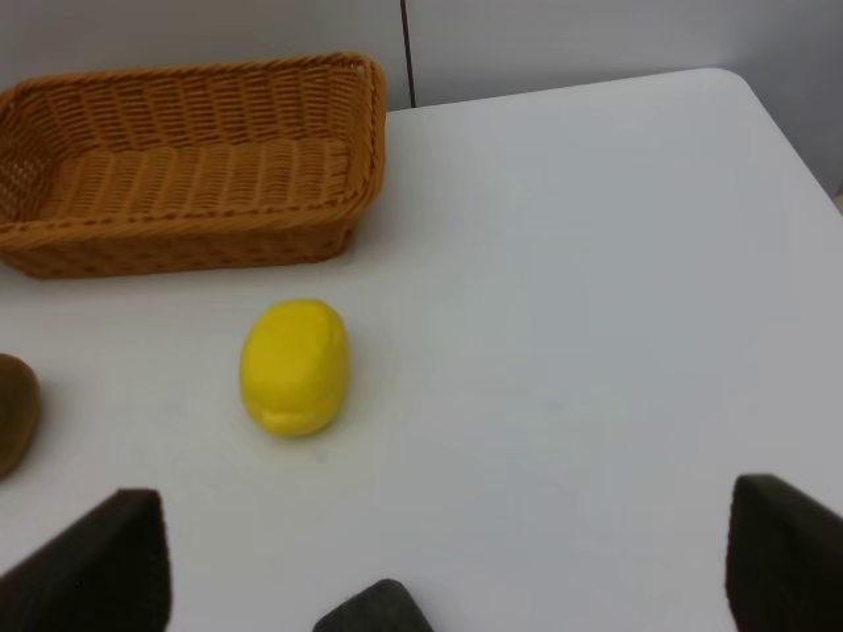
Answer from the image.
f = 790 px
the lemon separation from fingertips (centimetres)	30.8
